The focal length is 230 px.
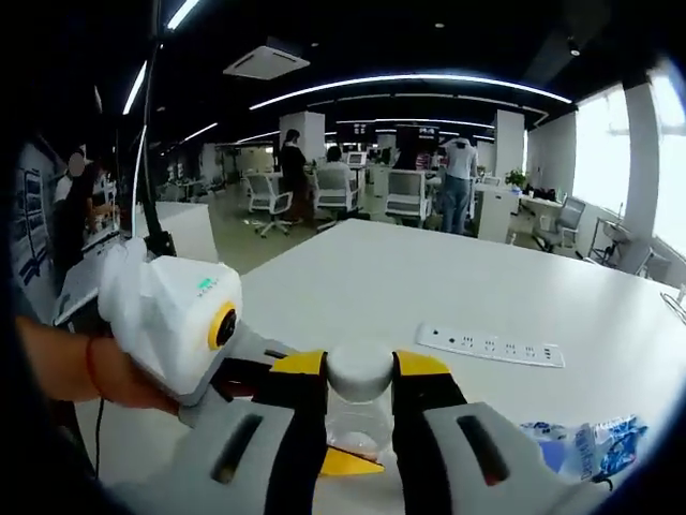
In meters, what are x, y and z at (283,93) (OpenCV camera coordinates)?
(-1.484, -3.262, 3.752)

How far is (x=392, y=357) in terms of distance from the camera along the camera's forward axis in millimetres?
98

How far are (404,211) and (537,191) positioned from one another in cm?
216.4

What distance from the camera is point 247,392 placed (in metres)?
0.136

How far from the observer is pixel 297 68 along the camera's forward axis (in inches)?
95.74

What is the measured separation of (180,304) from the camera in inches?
2.71

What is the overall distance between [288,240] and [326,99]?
401.5 cm

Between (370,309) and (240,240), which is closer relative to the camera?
(370,309)

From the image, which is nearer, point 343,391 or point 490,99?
point 343,391

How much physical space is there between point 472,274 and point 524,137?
5882 millimetres

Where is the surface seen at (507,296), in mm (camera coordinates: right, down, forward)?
(356, 109, 432)

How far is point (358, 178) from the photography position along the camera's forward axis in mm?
3509

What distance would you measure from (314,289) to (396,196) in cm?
209.6

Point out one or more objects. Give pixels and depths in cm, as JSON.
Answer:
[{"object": "white cap", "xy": [359, 368], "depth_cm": 9.1}]

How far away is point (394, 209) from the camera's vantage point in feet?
8.084

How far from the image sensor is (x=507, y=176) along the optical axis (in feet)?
8.862

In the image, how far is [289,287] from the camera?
49.5 centimetres

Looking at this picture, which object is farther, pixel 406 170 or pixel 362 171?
pixel 362 171
